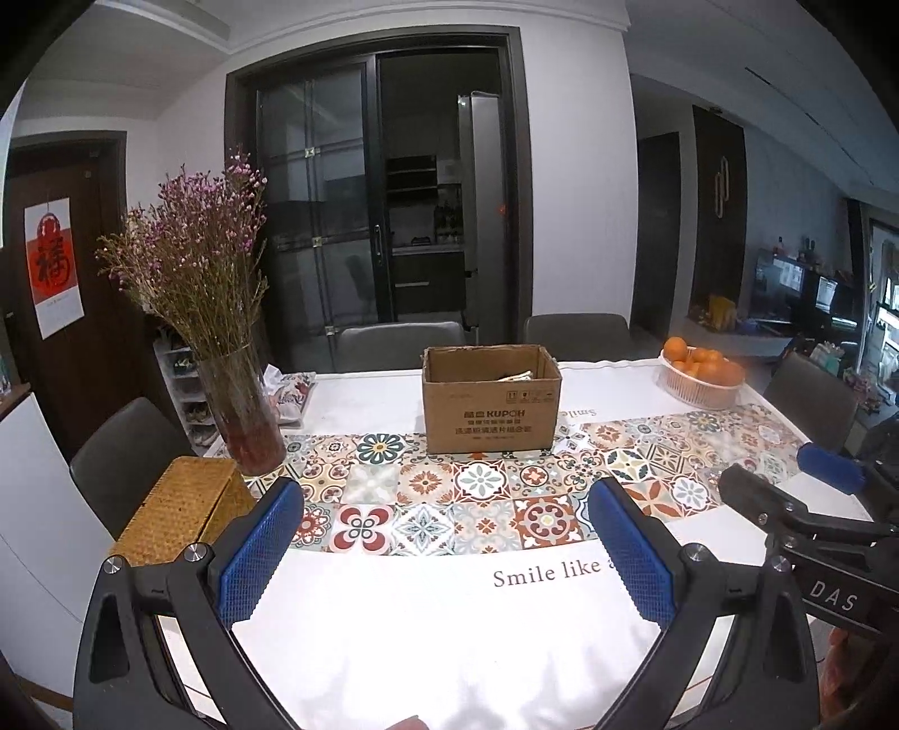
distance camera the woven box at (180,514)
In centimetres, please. Roughly 36.5 cm from the viewpoint.
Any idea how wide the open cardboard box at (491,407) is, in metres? Close to 0.234 m.
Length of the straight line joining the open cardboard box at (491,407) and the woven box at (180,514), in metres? Just about 0.534 m.
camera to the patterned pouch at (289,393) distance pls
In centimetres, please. 76.3 cm.
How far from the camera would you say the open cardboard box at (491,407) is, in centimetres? Roughly 58.2 cm.
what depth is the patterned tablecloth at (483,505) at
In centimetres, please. The camera is 51.6 cm from the patterned tablecloth at (483,505).
